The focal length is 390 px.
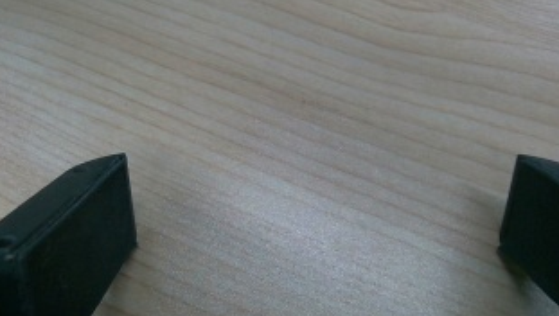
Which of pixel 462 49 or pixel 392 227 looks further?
pixel 462 49

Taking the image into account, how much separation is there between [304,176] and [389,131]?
28 mm

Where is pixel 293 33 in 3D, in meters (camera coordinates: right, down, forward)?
(0.005, -0.041, 0.125)

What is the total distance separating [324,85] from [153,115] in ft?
0.167

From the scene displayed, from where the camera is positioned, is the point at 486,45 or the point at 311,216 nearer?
the point at 311,216

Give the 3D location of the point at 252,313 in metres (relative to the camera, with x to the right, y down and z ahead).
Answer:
(-0.006, 0.036, 0.091)

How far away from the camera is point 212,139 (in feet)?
0.359

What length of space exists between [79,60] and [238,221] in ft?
0.240

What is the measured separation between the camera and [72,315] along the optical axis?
0.063 metres

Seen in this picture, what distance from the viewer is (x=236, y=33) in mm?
125

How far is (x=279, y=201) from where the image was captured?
102 millimetres

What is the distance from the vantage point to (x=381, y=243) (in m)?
0.097

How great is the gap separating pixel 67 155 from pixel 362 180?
0.081m

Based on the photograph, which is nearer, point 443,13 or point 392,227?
point 392,227

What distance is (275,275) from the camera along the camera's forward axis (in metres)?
0.094

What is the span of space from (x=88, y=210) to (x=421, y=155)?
0.083 meters

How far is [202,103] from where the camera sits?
11.4 cm

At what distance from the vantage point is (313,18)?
0.128m

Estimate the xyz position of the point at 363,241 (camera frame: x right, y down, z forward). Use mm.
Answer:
(21, 21, 97)

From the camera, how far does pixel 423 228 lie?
9.9 centimetres

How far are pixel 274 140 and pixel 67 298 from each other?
0.063m
